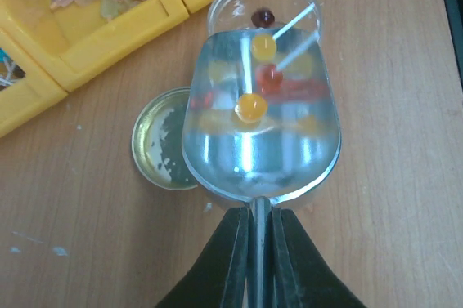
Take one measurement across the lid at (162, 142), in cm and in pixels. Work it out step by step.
Actual span ≈ 7.9 cm
Opposite edges: (158, 96), (166, 188)
Span in the image = sqrt((166 - 158)^2 + (188 - 96)^2) = 92 px
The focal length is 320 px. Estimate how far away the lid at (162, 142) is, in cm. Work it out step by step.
Depth = focal length * actual span / span in the image = 320 * 7.9 / 92 = 27.5 cm
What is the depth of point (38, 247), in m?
0.251
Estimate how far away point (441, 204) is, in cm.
23.2
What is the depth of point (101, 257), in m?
0.244
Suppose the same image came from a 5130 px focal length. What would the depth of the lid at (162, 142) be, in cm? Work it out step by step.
Depth = focal length * actual span / span in the image = 5130 * 7.9 / 92 = 440.5 cm
